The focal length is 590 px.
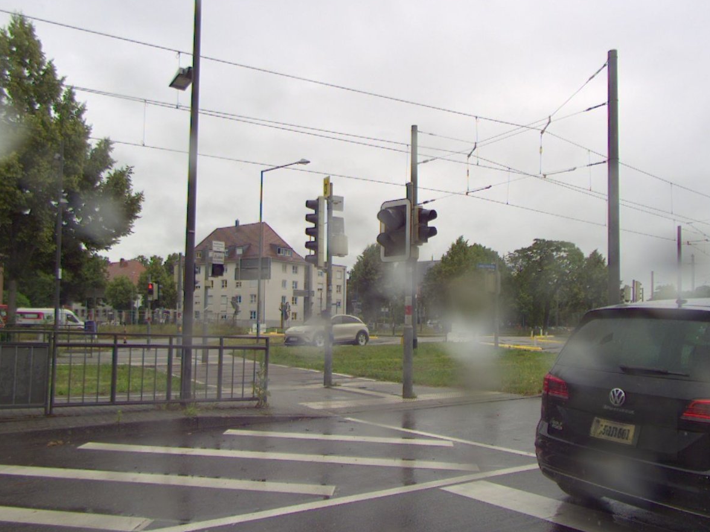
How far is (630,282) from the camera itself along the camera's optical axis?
3673cm

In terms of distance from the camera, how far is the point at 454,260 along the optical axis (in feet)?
250

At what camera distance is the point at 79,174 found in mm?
29031

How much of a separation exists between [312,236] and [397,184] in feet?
8.50

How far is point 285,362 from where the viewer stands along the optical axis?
16.5 m

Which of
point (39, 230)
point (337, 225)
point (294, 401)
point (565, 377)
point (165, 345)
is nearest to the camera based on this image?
point (565, 377)

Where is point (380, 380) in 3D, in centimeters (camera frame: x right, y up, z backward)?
(52, -225, -1201)

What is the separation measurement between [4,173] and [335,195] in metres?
17.4

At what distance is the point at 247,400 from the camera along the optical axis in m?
8.38

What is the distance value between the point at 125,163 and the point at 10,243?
6.67 m

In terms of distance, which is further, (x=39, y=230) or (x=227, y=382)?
(x=39, y=230)

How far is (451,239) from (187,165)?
71.9 metres

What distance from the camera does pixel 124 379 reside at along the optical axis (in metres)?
11.5

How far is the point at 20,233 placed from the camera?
2598 centimetres

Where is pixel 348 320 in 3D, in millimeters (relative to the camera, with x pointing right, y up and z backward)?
(-300, -2415, -27132)

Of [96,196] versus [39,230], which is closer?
[39,230]

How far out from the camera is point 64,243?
29.0m

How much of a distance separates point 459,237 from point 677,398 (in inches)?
2998

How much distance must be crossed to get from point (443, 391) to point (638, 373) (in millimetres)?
7005

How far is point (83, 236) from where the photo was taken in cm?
2881

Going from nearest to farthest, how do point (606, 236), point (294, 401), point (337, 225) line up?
1. point (294, 401)
2. point (337, 225)
3. point (606, 236)

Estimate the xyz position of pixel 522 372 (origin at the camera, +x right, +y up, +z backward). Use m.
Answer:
(1.12, -0.69, -4.03)

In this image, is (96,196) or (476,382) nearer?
(476,382)
